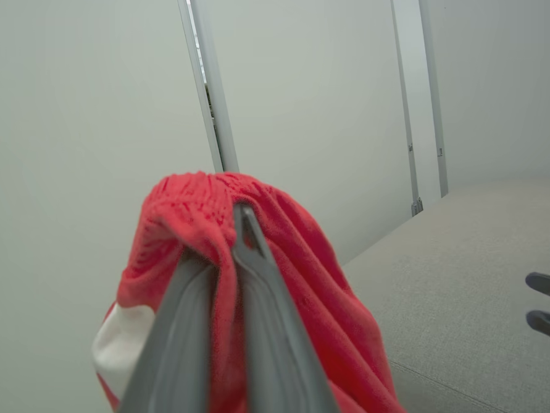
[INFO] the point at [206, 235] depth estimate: 8 cm
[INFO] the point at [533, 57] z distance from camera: 107 cm
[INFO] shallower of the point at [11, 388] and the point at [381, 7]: The point at [11, 388]
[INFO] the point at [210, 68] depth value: 72 cm
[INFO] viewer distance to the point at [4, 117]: 44 cm
